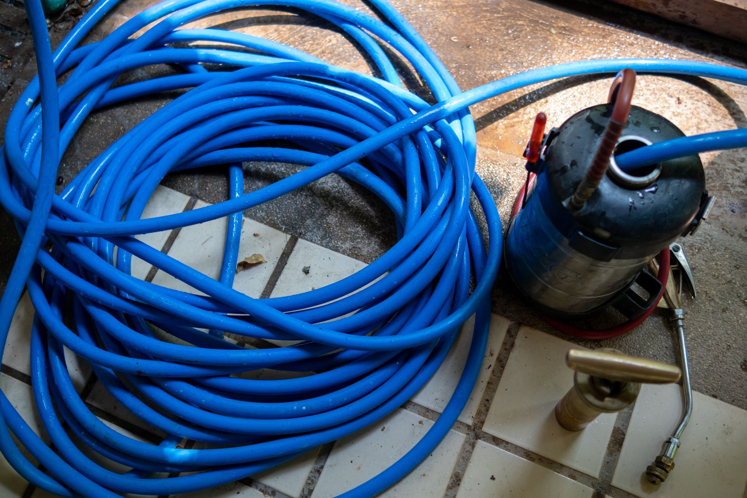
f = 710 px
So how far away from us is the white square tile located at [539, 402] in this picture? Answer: 827 mm
